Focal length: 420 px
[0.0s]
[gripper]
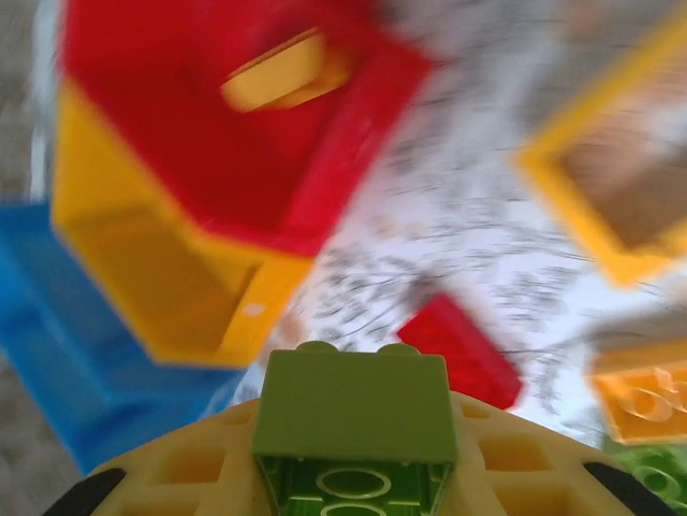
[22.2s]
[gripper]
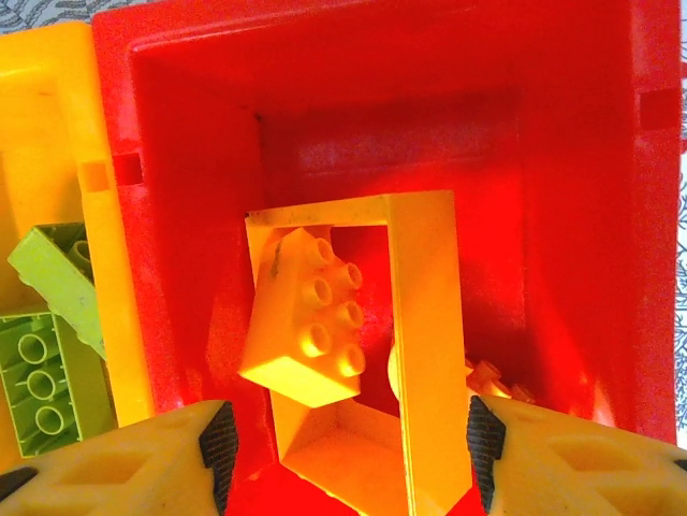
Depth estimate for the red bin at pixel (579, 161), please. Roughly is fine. 105 mm
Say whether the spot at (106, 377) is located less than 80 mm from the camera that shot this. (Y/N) N
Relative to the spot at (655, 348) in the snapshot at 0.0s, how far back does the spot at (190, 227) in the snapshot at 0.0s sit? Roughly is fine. 40 mm
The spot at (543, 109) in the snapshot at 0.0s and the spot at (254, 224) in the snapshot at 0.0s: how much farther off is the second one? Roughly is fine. 41 mm
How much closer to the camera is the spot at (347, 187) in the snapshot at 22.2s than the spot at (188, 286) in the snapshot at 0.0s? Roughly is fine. 156 mm
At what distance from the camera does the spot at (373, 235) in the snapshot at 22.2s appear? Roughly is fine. 163 mm
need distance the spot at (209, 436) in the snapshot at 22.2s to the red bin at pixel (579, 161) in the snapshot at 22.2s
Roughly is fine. 107 mm
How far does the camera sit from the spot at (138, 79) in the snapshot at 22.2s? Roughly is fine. 95 mm
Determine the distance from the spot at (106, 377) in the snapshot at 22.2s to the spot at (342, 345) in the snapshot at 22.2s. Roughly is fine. 133 mm
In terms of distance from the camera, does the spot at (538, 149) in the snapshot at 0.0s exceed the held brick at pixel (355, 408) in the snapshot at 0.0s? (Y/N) Y
